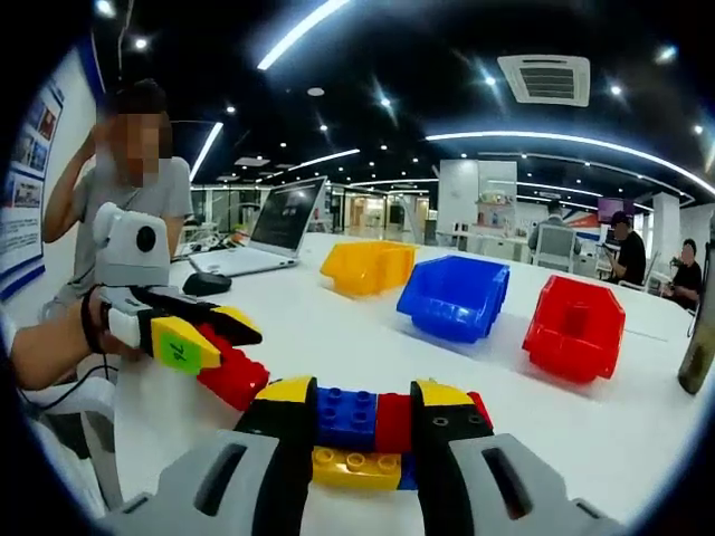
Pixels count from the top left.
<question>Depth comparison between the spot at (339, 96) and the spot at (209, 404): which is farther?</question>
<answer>the spot at (339, 96)</answer>
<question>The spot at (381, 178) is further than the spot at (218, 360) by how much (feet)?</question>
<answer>approx. 15.4ft</answer>
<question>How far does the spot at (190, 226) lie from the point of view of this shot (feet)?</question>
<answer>approx. 13.4ft</answer>
